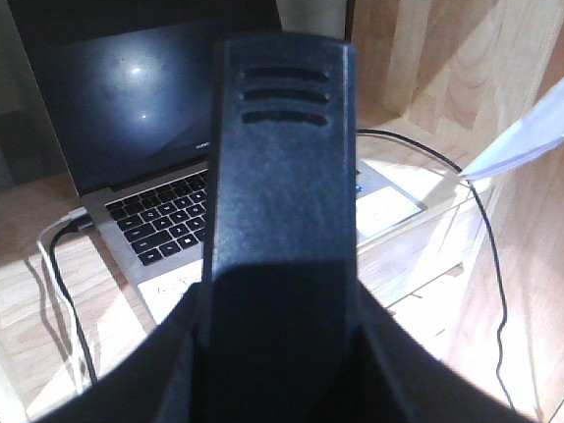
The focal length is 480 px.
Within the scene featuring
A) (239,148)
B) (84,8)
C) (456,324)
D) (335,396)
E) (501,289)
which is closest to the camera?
(335,396)

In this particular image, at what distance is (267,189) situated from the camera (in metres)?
0.093

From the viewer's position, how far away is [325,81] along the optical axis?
9.8 cm

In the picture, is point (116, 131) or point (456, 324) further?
point (456, 324)

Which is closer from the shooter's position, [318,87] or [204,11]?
[318,87]

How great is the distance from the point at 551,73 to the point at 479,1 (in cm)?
11.5

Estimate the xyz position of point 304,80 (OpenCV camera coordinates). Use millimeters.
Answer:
(4, -27, 98)

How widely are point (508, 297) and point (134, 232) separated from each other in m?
0.560

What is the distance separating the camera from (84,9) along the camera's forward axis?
50.5 cm

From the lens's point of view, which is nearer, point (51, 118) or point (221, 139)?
point (221, 139)

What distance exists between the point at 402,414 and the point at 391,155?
595 mm

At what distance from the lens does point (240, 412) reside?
6.7 cm

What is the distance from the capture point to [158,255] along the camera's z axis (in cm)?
46.7

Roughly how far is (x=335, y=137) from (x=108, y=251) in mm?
434

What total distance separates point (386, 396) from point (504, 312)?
76.5 cm

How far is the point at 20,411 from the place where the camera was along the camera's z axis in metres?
0.354

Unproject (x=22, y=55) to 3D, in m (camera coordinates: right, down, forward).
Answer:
(-0.305, -0.183, 0.557)

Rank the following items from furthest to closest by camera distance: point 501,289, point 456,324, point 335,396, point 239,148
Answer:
point 456,324, point 501,289, point 239,148, point 335,396

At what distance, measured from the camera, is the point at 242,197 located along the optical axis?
0.092 meters

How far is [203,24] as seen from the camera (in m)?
0.576

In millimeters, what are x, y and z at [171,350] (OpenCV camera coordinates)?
(-18, 23, 79)

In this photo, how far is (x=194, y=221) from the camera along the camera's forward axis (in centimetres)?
50.7

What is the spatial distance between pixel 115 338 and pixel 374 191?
0.316m
